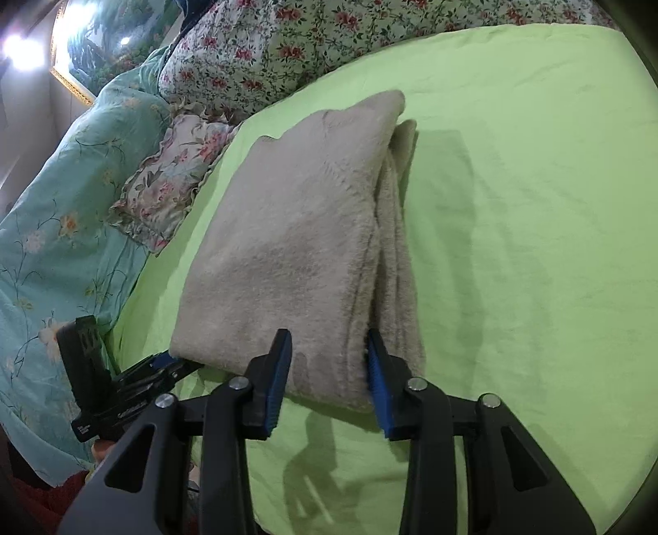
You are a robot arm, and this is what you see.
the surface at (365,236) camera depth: 124 mm
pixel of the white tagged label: no white tagged label visible
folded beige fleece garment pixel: (304,243)
